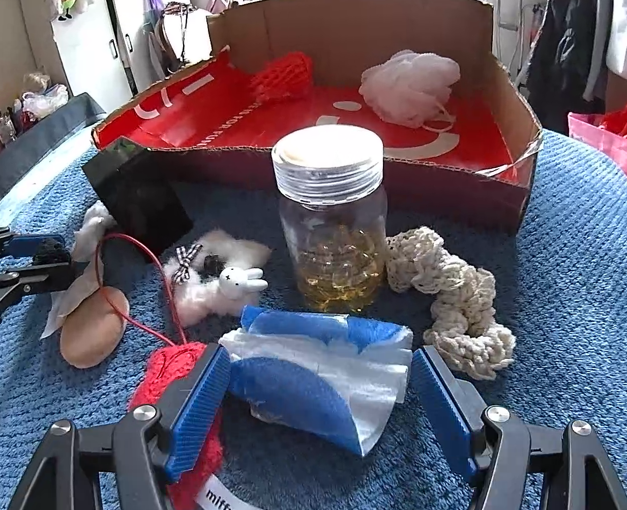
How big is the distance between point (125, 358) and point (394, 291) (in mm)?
145

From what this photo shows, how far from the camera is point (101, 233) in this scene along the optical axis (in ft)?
0.652

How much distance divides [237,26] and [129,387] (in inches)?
17.72

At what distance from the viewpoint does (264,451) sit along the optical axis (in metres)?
0.105

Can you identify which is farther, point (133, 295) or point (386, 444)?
point (133, 295)

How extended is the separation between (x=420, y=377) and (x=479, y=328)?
0.135 ft

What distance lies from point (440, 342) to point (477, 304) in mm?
24

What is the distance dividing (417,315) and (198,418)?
4.17 inches

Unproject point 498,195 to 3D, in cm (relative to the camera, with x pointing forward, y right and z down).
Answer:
(14.5, 9.8, -3.3)

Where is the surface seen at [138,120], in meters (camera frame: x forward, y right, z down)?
(0.284, -0.192, -0.149)

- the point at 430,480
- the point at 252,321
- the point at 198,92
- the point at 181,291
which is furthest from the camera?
the point at 198,92

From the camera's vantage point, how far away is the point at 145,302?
16.3 centimetres

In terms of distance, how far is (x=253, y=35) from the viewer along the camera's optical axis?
0.357 m

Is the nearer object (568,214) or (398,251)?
(398,251)

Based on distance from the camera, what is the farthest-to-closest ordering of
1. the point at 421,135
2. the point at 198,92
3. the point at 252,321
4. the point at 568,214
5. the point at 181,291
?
the point at 198,92 > the point at 421,135 > the point at 568,214 > the point at 181,291 > the point at 252,321

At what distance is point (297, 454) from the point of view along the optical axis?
103mm

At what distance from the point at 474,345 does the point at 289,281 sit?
9.7 cm

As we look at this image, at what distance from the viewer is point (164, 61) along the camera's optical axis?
1434 mm

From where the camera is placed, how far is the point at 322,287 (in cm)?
14.0

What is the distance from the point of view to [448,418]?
0.074m

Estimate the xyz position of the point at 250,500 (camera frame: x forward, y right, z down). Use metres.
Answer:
(0.091, -0.024, 0.092)

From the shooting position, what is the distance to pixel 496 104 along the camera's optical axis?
0.216 meters
